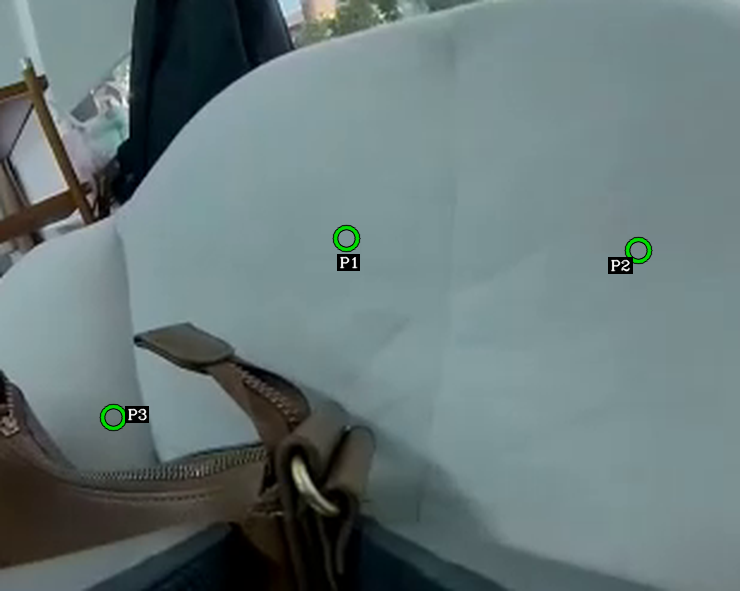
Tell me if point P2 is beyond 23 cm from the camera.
No
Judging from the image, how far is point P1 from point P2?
10.7 cm
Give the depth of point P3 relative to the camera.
18.4 cm
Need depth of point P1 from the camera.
15.4 cm
